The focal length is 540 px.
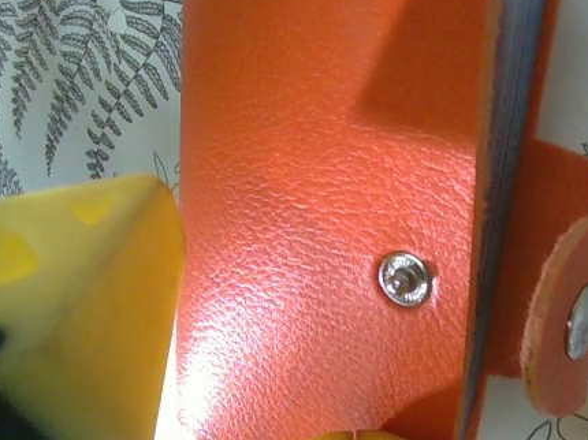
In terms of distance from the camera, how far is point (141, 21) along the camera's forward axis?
136 millimetres

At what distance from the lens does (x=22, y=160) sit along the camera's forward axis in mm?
178

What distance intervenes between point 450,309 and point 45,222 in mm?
53

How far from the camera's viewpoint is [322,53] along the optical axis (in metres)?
0.081

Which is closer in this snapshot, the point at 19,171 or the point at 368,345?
the point at 368,345

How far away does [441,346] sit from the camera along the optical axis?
0.245 ft

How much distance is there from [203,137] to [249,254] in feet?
0.076

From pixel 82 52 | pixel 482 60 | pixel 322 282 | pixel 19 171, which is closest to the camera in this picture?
pixel 482 60

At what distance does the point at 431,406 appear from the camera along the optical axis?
0.077 m

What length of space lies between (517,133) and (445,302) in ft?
0.098

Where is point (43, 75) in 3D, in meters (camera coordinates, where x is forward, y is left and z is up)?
(0.164, 0.072, 0.041)

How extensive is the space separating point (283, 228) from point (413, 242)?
0.024m

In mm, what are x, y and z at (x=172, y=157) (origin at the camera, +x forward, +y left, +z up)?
(136, 29, 15)

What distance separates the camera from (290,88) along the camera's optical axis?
8.6cm

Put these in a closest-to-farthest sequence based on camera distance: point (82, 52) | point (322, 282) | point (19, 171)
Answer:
point (322, 282) < point (82, 52) < point (19, 171)

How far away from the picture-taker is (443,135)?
0.070m

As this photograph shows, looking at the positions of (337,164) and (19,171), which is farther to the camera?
(19,171)

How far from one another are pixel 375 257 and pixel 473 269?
1.5cm

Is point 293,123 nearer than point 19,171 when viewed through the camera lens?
Yes

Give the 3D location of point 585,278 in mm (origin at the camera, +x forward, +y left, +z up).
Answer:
(72, -42, -8)

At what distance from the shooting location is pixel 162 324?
2.94 inches

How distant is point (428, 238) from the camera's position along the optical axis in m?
0.073

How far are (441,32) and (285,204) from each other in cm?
3.6
